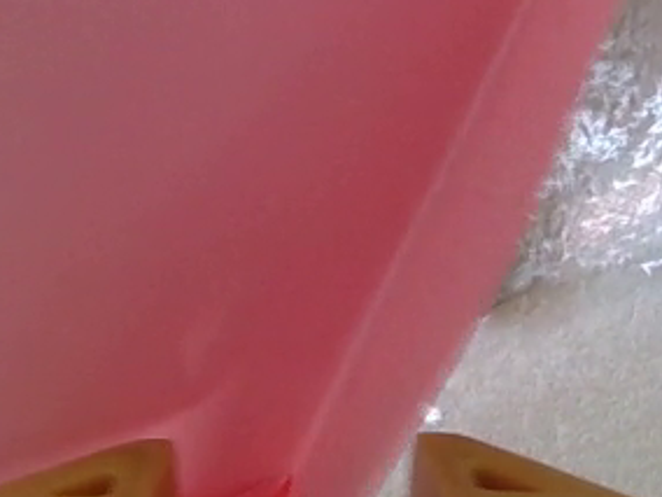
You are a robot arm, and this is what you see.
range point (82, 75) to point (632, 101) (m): 0.060
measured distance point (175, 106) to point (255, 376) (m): 0.036
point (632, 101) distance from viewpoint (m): 0.099
